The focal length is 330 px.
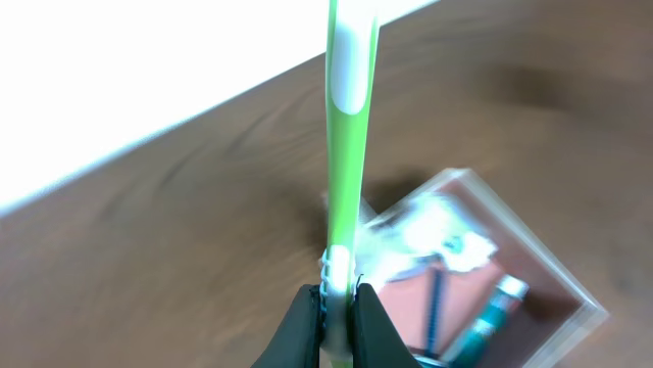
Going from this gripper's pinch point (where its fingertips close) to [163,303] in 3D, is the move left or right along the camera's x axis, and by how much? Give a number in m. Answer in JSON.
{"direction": "left", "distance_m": 0.209}

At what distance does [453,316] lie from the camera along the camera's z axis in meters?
0.398

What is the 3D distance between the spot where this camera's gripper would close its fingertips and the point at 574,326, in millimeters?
328

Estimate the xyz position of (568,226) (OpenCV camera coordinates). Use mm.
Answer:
(327, 57, 447)

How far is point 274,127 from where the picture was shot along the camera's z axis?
1.775ft

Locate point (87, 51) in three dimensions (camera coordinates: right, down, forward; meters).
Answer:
(-0.289, -0.159, 0.391)

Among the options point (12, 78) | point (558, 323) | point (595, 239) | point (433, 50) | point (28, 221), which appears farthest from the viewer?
point (433, 50)

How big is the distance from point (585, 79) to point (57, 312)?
34.42 inches

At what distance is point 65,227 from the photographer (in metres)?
0.471

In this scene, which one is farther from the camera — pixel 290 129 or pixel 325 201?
pixel 290 129

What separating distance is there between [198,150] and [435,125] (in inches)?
14.95

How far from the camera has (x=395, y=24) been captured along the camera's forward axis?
0.649 meters

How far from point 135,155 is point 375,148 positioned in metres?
0.381

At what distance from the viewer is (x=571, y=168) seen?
0.488m

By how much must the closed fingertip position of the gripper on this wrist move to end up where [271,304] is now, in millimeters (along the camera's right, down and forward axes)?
(-71, 116, 319)

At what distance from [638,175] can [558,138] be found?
115 mm

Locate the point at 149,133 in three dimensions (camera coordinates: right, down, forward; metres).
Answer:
(-0.289, -0.083, 0.530)

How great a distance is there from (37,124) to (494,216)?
0.575 m

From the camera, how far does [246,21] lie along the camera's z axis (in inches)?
18.77

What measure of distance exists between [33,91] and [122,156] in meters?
0.150

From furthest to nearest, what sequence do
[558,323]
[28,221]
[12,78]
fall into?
1. [28,221]
2. [12,78]
3. [558,323]

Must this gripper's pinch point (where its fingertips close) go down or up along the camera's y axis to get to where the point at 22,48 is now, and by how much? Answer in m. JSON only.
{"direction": "up", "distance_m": 0.181}

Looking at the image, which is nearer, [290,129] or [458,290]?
[458,290]

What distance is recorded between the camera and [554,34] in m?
0.622

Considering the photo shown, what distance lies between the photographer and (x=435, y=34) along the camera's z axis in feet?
2.071

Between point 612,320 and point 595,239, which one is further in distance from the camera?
point 595,239

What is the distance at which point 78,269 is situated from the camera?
0.442 metres
